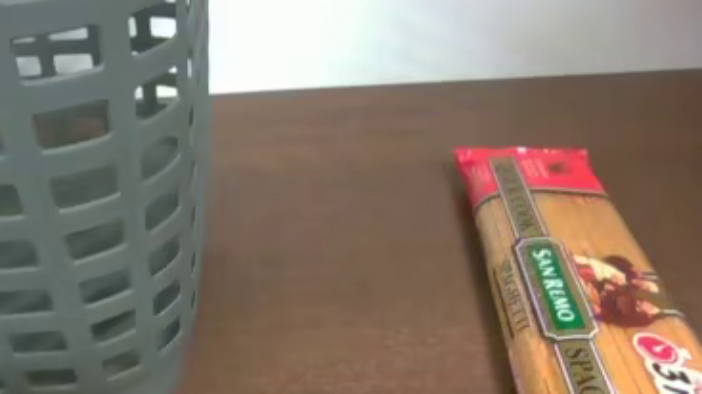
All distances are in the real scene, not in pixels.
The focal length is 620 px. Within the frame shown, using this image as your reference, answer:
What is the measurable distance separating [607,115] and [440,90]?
0.473ft

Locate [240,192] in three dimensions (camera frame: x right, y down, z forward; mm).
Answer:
(-82, -4, 450)

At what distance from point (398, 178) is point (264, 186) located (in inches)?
3.93

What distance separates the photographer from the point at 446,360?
1.061ft

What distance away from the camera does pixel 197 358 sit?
1.022 ft

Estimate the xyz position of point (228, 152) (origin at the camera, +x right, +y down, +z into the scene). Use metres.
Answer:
(-0.101, -0.037, 0.501)

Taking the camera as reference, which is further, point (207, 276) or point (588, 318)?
point (207, 276)

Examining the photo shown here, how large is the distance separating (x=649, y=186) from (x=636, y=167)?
0.029m

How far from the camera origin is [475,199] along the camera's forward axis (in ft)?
1.374

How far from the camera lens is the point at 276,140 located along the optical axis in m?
0.523

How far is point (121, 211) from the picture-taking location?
0.676 ft

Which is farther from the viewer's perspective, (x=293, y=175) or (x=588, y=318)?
(x=293, y=175)

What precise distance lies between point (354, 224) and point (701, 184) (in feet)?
0.837

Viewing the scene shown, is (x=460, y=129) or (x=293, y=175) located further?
(x=460, y=129)

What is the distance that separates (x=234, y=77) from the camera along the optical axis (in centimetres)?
60.8

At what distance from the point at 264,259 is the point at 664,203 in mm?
278

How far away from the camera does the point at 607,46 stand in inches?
25.75

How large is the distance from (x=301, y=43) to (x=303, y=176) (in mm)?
184

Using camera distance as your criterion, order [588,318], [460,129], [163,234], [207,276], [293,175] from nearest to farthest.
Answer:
1. [163,234]
2. [588,318]
3. [207,276]
4. [293,175]
5. [460,129]

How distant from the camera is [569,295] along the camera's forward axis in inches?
12.84

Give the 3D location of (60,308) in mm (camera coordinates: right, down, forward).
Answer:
(-108, 42, 217)

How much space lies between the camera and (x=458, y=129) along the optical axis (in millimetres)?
550

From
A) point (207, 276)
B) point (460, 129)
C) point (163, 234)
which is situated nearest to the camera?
point (163, 234)
